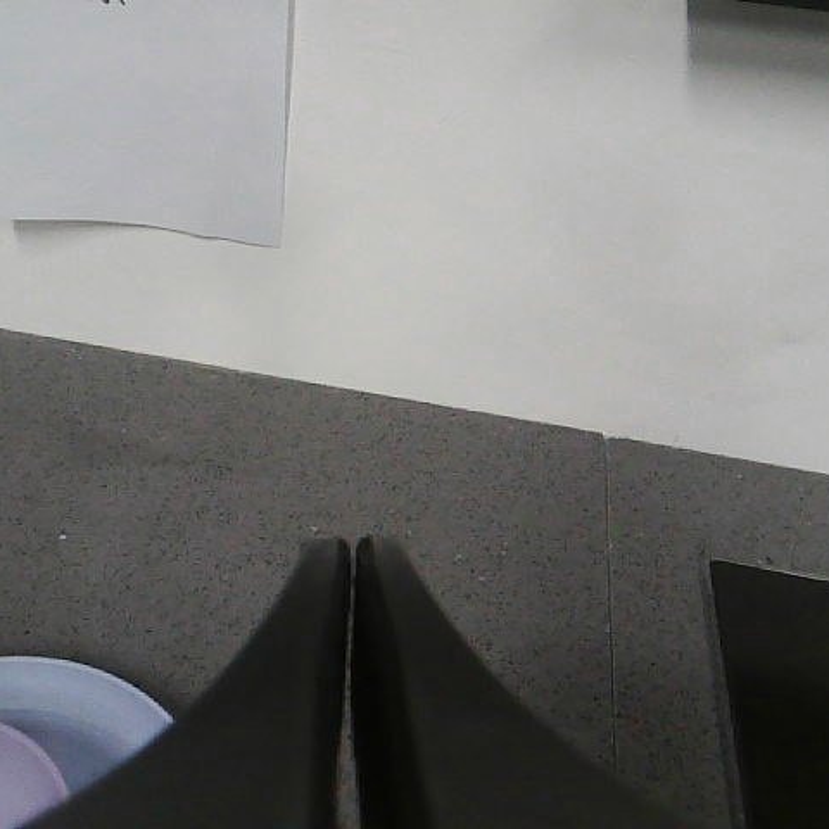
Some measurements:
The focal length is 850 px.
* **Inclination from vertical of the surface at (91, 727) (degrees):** 59
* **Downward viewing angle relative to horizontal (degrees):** 41
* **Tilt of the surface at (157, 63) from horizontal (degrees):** 89
